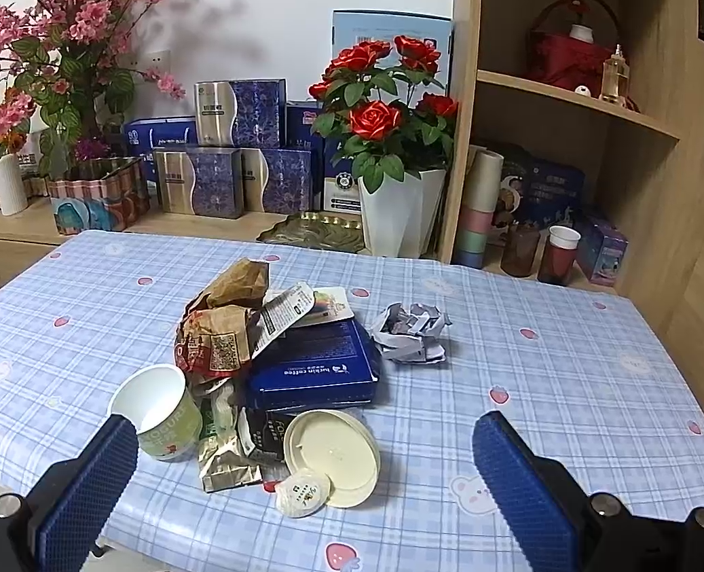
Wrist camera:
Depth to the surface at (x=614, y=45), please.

719 mm

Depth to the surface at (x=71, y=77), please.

830 mm

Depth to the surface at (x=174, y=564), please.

269 mm

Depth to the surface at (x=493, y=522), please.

320 mm

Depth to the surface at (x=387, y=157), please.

641 mm

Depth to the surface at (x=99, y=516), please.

76 mm

